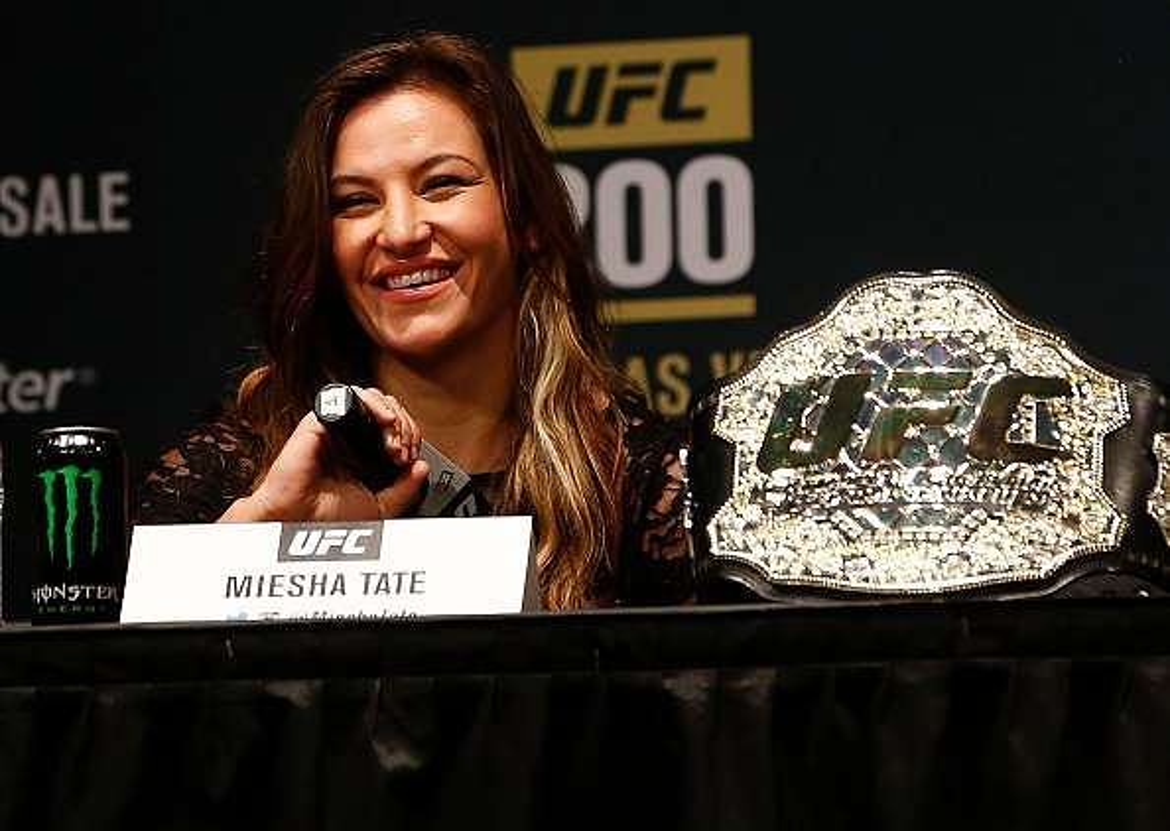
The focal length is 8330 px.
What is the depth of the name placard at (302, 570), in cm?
556.6
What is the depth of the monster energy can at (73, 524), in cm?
568.2
